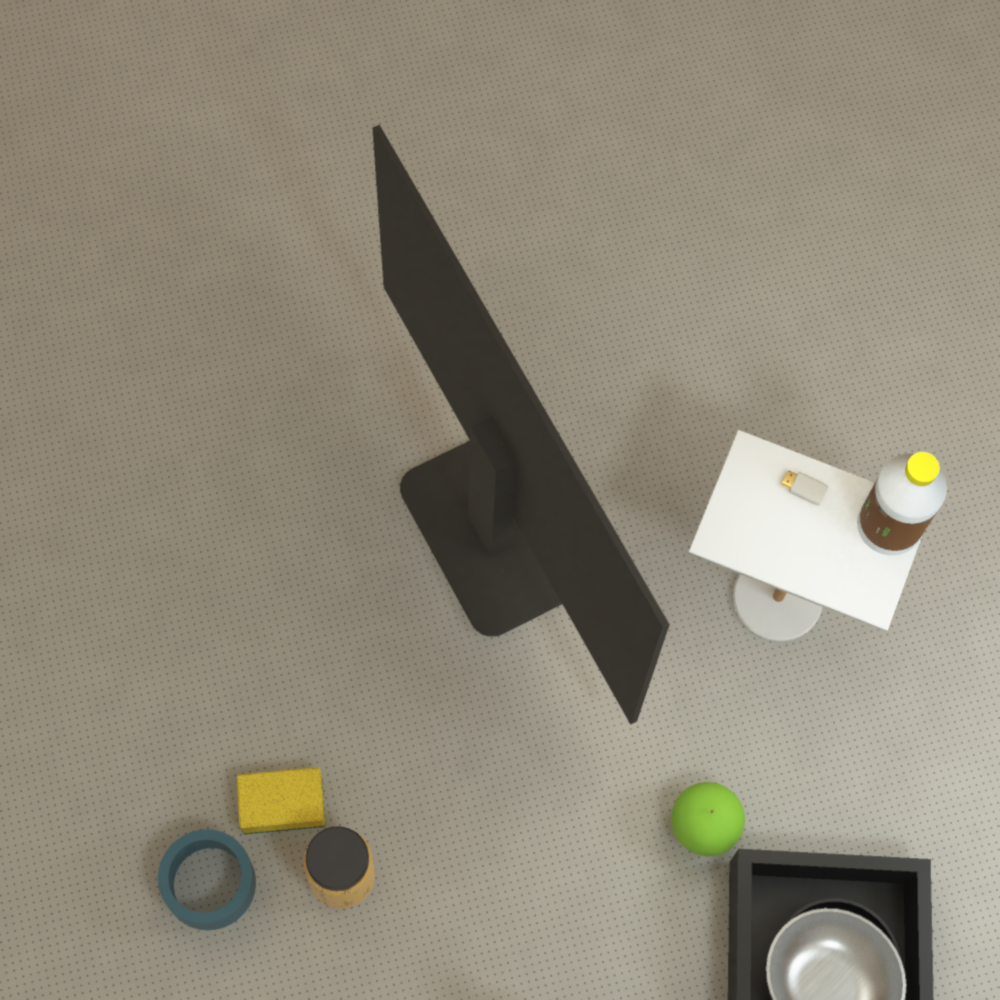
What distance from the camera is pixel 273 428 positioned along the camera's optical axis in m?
2.401

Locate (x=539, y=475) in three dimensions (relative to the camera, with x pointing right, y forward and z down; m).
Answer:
(0.038, 2.036, -0.024)

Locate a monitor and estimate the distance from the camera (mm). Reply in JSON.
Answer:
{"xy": [506, 467], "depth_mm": 2093}

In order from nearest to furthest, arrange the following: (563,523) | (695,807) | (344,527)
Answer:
(563,523), (695,807), (344,527)

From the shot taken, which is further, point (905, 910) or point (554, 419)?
point (554, 419)

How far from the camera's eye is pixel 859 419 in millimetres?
2420

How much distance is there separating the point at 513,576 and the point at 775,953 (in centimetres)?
50.0

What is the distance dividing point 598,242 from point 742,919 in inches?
32.50

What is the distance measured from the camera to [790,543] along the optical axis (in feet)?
6.933

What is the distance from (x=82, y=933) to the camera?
2.199 m

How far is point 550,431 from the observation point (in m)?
1.914

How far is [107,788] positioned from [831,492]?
83.3 cm

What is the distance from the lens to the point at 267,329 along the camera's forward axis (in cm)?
244.4

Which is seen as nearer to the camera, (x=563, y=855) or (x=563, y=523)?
(x=563, y=523)

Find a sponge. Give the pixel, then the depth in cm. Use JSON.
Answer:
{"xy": [280, 800], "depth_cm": 221.4}

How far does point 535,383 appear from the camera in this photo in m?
2.427

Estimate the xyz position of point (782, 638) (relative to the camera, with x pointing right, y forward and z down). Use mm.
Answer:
(313, 2319, 154)

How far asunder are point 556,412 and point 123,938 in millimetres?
758

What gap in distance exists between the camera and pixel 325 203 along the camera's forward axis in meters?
2.502
